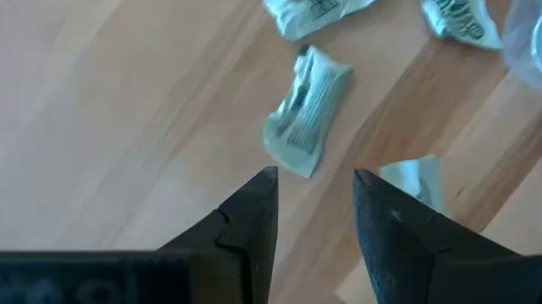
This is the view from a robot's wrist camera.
Tell me how wide the pale green sachet seen at (x=297, y=125) is. In meters, please. Answer: 0.026
Please tell me how long the pale green sachet seen at (x=297, y=125) is. In meters, please. Answer: 0.058
I want to know how far the thin packet seen at (x=303, y=11) is from the camera. In meters, please. Answer: 0.163
